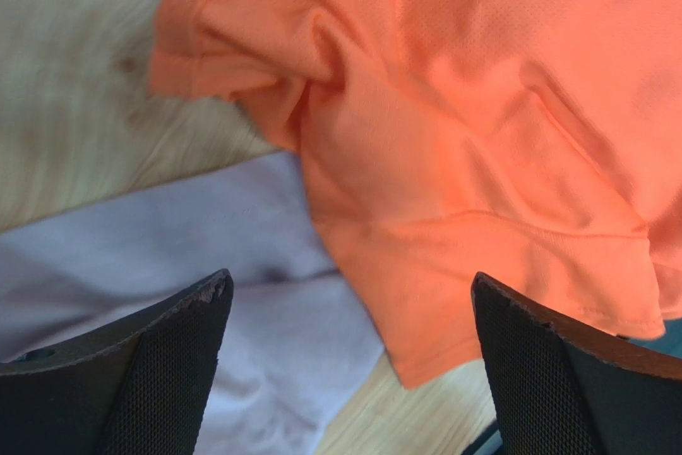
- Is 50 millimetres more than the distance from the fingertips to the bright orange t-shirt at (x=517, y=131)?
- No
